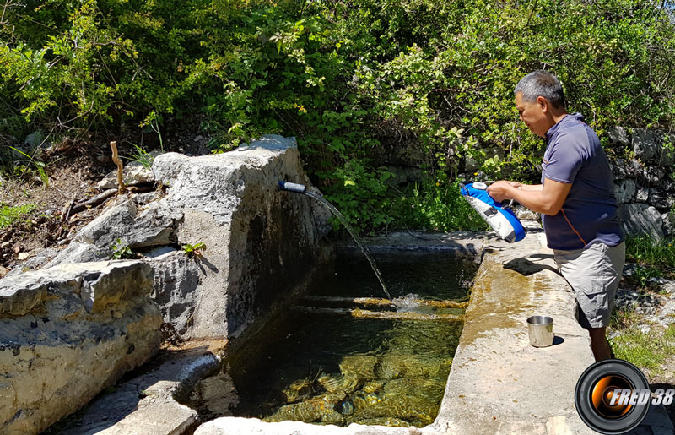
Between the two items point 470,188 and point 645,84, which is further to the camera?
point 645,84

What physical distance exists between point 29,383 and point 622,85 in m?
6.93

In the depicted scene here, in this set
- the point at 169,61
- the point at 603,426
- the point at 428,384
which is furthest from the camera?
the point at 169,61

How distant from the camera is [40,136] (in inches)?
227

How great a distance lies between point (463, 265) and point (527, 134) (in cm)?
195

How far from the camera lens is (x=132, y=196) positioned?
14.7 ft

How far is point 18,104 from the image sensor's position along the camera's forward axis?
6.18 m

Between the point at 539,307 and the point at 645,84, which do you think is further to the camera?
the point at 645,84

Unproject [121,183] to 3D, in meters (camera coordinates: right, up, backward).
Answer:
(-1.89, 0.30, -4.61)

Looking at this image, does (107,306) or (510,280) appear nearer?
(107,306)

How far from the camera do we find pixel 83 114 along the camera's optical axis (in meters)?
5.44

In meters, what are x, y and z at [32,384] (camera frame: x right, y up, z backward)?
(-1.38, -0.76, -2.39)

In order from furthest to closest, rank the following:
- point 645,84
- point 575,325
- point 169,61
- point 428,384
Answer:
1. point 645,84
2. point 169,61
3. point 428,384
4. point 575,325

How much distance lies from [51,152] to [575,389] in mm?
5467

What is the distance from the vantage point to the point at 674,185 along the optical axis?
23.7 ft

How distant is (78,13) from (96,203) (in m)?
1.84

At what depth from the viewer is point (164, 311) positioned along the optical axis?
3.84 metres

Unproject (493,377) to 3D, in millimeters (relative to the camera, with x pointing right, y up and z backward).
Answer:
(732, -750, -2479)

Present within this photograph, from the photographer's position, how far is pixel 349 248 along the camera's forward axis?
587 cm

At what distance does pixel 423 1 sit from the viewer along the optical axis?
7.30 metres

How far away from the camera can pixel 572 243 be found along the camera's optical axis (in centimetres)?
308

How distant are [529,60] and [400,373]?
178 inches

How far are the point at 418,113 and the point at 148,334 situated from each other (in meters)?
4.18
